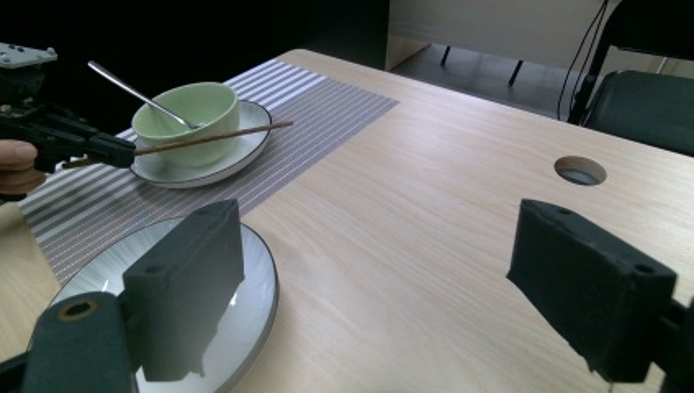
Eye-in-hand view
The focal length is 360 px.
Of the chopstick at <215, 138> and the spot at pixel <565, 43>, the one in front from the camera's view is the chopstick at <215, 138>.
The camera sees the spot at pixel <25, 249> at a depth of 37.7 cm.
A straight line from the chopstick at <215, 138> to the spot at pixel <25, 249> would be 23.2 cm long.
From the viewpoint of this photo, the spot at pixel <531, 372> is 24.3 cm away.
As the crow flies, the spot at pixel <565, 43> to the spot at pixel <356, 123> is 125.4 cm.
